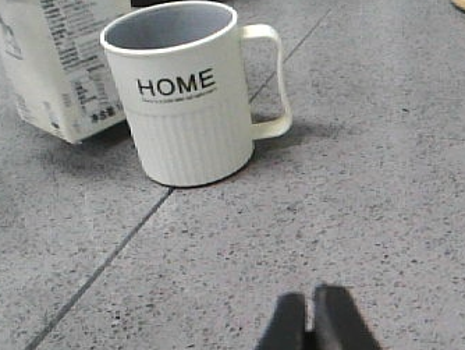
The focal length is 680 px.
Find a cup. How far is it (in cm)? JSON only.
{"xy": [174, 52], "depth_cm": 38.2}
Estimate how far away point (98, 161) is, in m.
0.48
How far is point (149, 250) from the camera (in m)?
0.39
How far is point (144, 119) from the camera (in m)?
0.41
